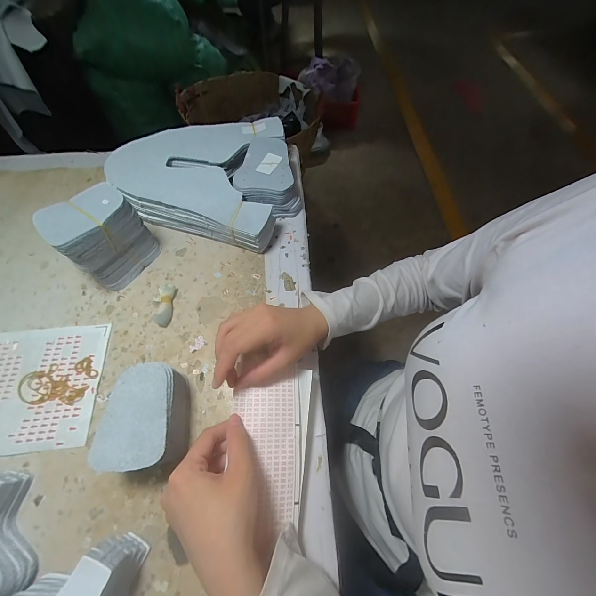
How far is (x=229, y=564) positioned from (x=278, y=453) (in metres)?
0.093

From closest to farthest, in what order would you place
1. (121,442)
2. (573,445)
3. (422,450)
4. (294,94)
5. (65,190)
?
(573,445)
(422,450)
(121,442)
(65,190)
(294,94)

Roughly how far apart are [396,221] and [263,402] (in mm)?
1563

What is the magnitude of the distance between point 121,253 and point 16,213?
26.7cm

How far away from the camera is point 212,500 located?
0.206 metres

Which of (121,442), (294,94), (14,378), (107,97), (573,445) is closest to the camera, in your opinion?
(573,445)

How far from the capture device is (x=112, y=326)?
1.217 ft

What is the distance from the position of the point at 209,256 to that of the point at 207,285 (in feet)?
0.171

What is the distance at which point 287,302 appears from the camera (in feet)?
1.268

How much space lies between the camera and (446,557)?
0.573ft

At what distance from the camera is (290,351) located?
0.285 meters

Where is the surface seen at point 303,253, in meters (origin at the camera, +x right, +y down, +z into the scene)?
(0.009, -0.067, 0.422)

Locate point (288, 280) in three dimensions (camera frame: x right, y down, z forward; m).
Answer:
(-0.014, -0.026, 0.403)

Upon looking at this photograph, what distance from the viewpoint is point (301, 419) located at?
0.967 ft

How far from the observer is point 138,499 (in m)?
0.284

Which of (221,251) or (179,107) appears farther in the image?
(179,107)

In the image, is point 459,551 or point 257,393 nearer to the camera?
point 459,551

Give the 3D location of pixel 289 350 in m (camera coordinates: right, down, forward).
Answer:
(-0.008, 0.054, 0.284)

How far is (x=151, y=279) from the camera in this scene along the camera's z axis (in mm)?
404

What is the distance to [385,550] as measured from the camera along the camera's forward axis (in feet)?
1.095

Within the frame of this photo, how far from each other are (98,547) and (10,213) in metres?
0.529

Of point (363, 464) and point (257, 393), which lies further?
point (363, 464)

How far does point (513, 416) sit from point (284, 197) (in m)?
0.368
